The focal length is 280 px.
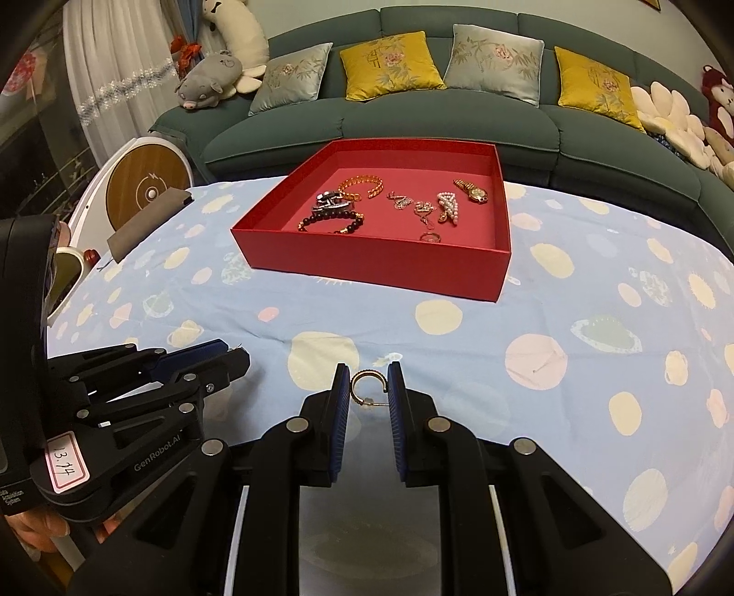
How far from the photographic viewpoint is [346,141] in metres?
0.370

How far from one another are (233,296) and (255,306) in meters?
0.034

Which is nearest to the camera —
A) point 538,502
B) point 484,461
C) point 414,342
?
point 538,502

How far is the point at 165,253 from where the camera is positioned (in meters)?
0.342

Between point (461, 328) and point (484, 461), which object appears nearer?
point (484, 461)

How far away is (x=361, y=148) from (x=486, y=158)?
0.590 ft

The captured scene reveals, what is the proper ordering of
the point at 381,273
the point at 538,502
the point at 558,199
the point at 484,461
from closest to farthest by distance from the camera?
the point at 538,502 → the point at 484,461 → the point at 381,273 → the point at 558,199

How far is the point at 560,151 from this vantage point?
2.022ft

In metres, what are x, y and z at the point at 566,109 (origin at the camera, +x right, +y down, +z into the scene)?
(0.743, -0.700, 0.675)

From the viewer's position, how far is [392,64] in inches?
34.58

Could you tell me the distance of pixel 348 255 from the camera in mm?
215

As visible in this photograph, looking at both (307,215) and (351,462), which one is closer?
(351,462)

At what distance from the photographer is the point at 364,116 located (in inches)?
31.16

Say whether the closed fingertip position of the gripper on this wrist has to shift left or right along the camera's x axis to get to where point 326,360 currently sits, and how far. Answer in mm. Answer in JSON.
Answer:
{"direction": "left", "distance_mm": 29}

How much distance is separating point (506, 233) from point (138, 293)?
42.4 cm

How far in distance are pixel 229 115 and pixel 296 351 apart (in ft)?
4.709

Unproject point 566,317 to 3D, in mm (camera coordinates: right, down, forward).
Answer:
(155, 16, 180)

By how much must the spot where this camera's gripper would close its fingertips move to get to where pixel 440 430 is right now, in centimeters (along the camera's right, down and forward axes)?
(2.0, 0.2, -5.6)

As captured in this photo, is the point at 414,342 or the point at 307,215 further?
the point at 307,215

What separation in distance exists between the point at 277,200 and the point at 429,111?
0.704m

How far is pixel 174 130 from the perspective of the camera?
924 millimetres

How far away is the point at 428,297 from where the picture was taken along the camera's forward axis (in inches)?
8.48

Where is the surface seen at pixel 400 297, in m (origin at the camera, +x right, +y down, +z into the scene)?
(0.026, 0.000, 0.219)

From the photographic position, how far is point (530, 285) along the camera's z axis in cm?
20.6

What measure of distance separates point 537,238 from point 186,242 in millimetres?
449

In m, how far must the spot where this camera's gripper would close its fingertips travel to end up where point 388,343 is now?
0.065

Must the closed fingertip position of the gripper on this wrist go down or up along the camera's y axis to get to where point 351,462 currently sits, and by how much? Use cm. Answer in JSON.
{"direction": "down", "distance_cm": 5.8}
